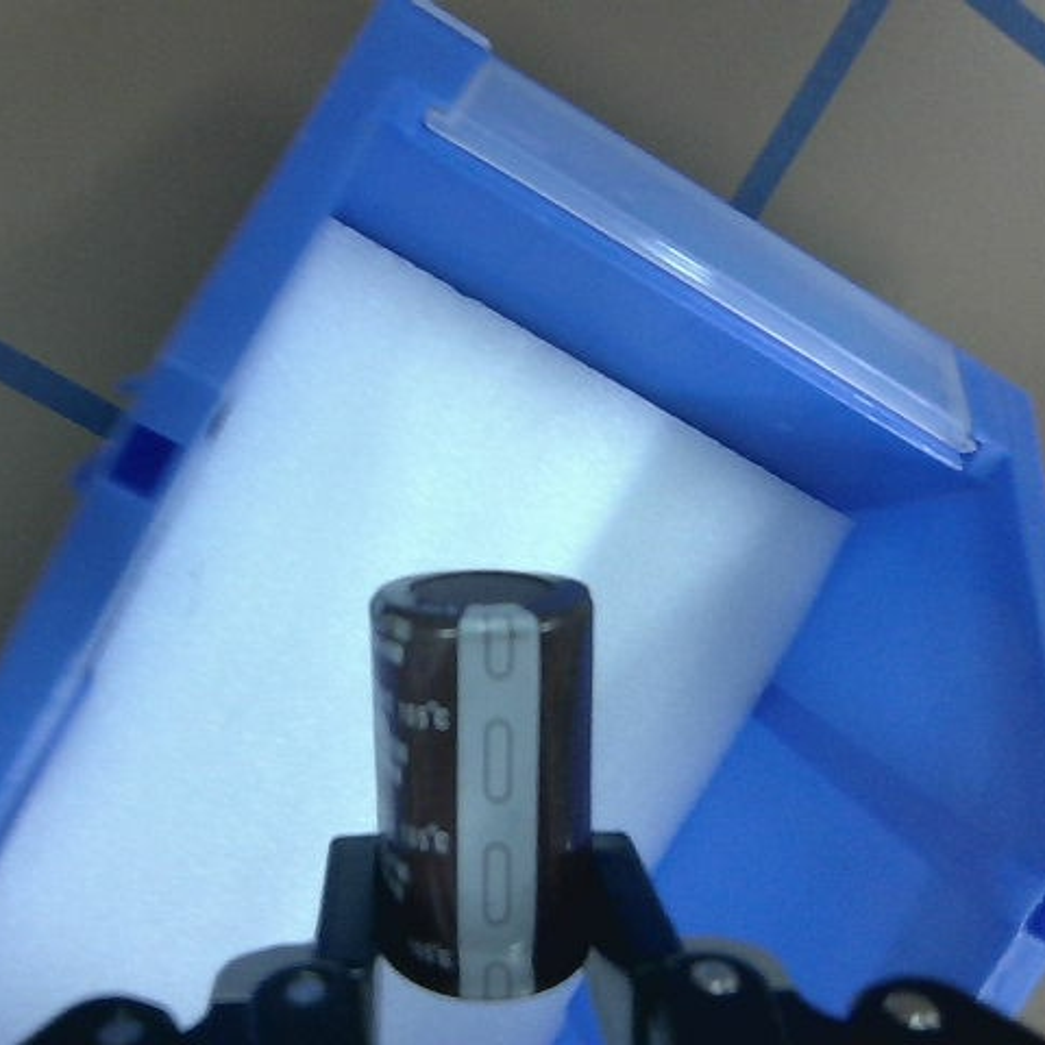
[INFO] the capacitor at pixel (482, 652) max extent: 2.2 in
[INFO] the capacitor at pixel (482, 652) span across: 1.1 in
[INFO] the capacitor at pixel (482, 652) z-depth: 4.9 in
